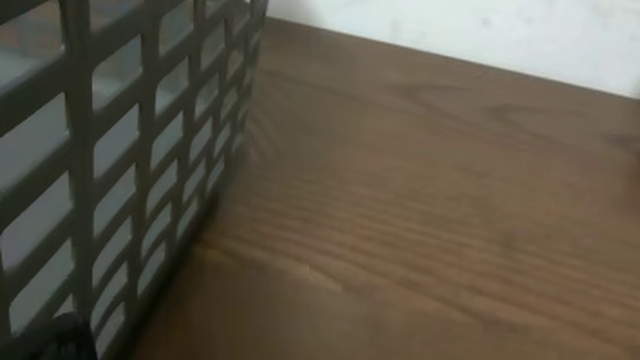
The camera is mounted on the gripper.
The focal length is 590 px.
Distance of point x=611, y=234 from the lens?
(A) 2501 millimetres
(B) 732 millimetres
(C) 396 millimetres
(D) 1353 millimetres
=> (C) 396 millimetres
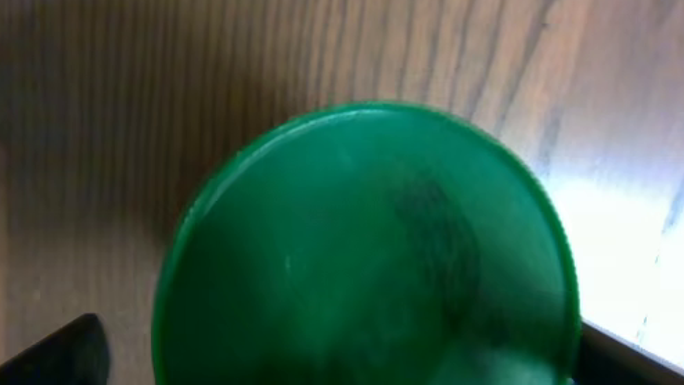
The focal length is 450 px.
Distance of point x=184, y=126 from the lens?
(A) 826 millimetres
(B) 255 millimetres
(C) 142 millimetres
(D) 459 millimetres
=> (C) 142 millimetres
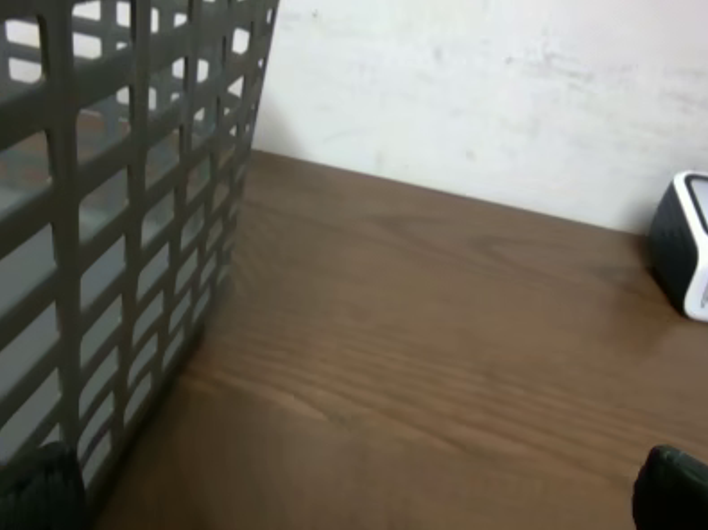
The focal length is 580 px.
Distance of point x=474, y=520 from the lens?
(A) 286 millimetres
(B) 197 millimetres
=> (A) 286 millimetres
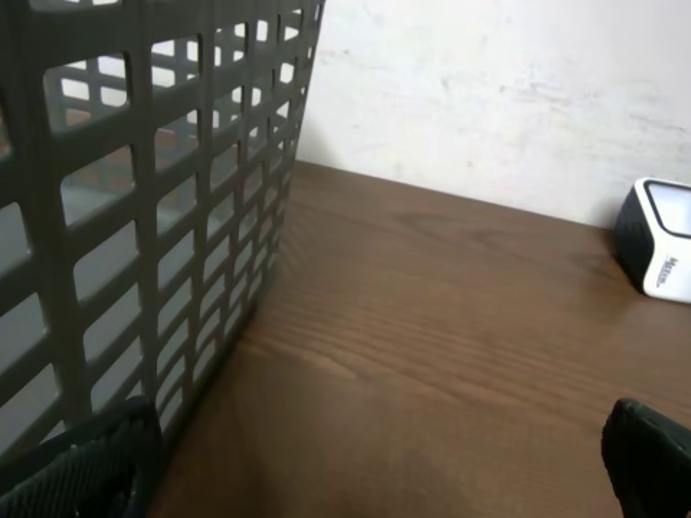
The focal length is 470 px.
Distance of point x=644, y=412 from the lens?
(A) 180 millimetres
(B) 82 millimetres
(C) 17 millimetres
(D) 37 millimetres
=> (B) 82 millimetres
